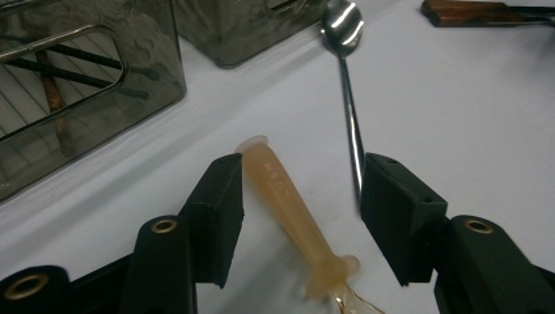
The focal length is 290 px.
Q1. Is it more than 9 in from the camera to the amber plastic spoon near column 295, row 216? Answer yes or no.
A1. no

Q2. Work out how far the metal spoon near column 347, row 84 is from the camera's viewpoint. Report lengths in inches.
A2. 8.1

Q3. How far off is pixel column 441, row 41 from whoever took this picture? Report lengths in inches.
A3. 10.1

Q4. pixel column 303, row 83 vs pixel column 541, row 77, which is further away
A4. pixel column 541, row 77

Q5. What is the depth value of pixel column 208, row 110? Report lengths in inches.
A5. 7.0

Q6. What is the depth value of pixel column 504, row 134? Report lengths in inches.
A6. 7.8

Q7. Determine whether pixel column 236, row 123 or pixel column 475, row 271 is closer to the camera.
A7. pixel column 475, row 271

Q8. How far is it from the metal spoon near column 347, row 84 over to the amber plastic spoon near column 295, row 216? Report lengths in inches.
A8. 4.6

